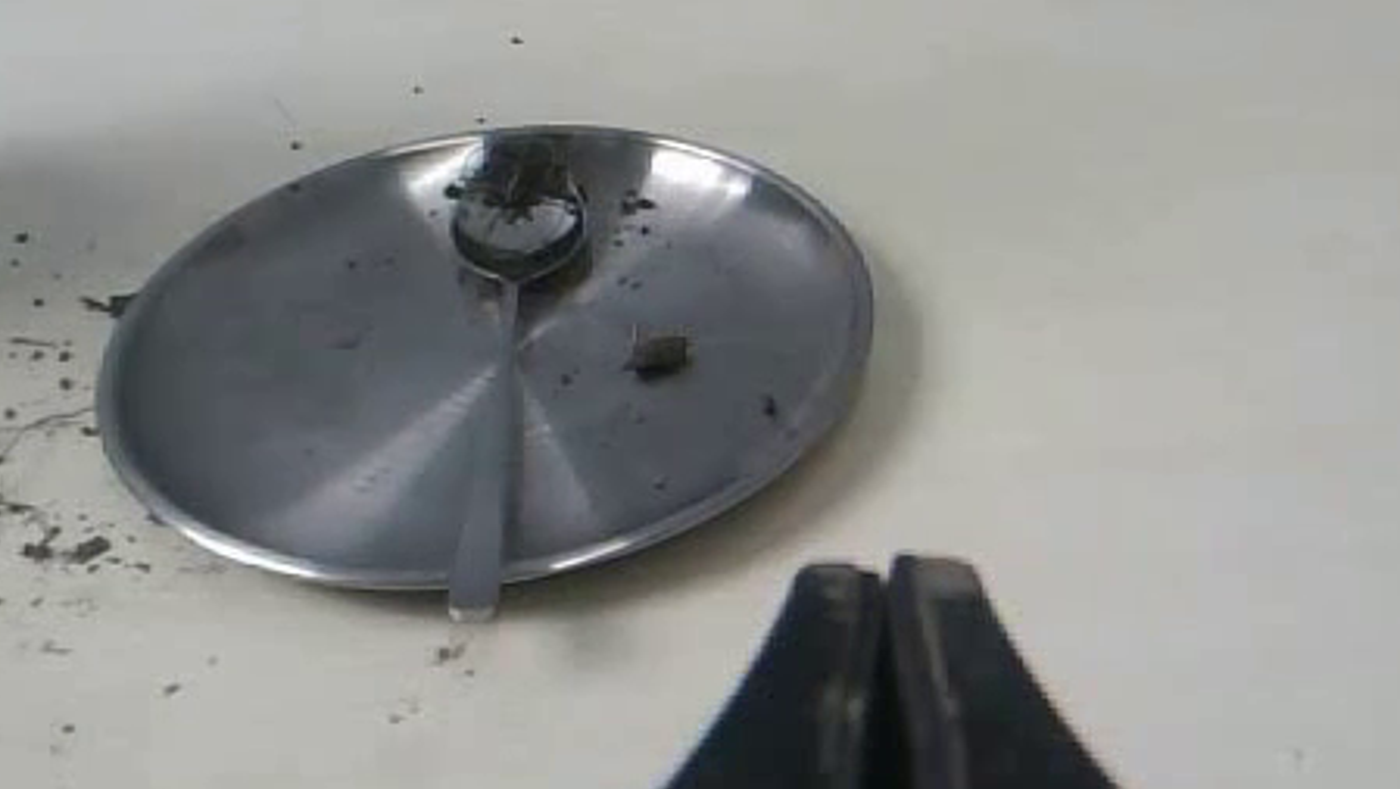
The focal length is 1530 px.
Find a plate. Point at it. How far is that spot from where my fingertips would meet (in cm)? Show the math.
Where the fingertips would meet: at (886, 670), depth ~ 12.0 cm
Plate: at (307, 416), depth ~ 40.8 cm
Ahead = object depth - fingertip depth = 40.8 - 12.0 = 28.8 cm
Right of the fingertips ~ -15.4 cm
Down from the fingertips ~ 0.9 cm
Distance = sqrt(ahead**2 + right**2 + down**2) = sqrt(28.8**2 + (-15.4)**2 + 0.9**2) = 32.7 cm
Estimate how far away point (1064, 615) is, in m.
0.362
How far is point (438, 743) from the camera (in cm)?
33.0
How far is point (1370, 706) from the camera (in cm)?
34.2
